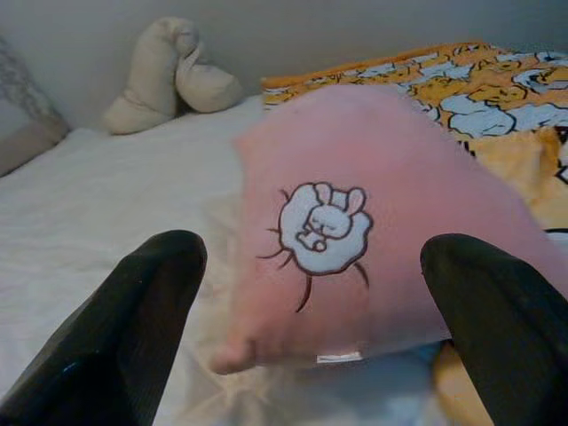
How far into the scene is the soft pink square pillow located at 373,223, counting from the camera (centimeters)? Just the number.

24.6

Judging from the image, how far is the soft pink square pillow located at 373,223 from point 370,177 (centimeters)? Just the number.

4.4

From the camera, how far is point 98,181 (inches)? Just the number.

32.7

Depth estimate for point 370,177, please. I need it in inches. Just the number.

10.8

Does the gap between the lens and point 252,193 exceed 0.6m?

no

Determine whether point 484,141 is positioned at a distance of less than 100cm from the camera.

yes

